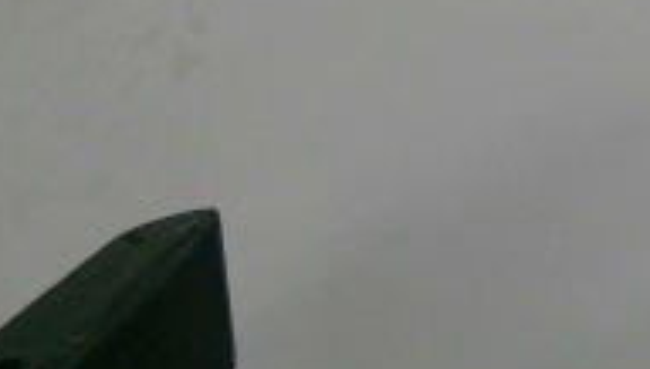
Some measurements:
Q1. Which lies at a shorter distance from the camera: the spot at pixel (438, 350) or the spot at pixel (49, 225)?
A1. The spot at pixel (438, 350)

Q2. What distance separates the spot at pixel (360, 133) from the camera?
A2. ~0.224 m

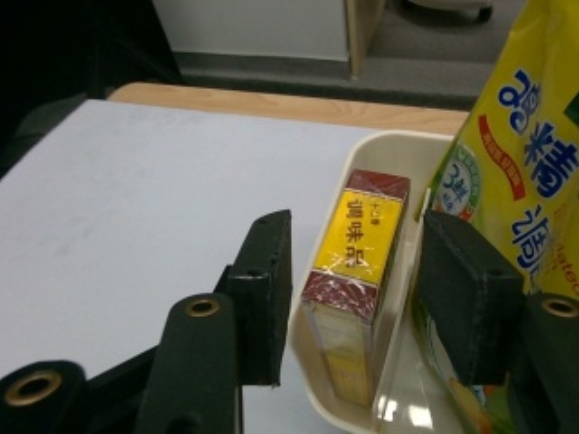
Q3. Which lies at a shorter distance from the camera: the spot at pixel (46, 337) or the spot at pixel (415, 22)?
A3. The spot at pixel (46, 337)

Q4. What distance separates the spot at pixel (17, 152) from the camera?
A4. ~1.367 m

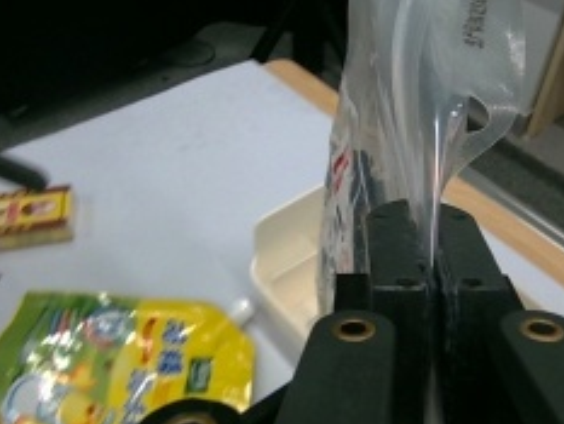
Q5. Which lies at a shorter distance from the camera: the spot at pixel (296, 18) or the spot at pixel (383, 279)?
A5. The spot at pixel (383, 279)

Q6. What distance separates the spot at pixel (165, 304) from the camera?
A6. ~0.488 m

